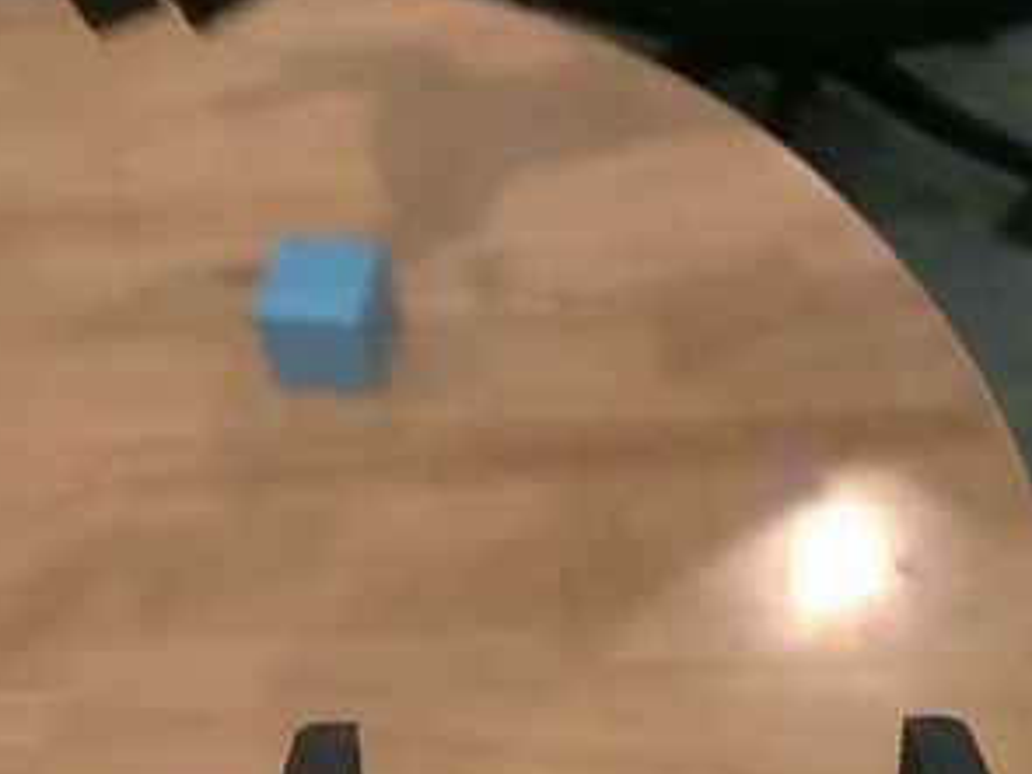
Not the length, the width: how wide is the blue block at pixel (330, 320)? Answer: 39 millimetres
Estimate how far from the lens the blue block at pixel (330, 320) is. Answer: 359 millimetres
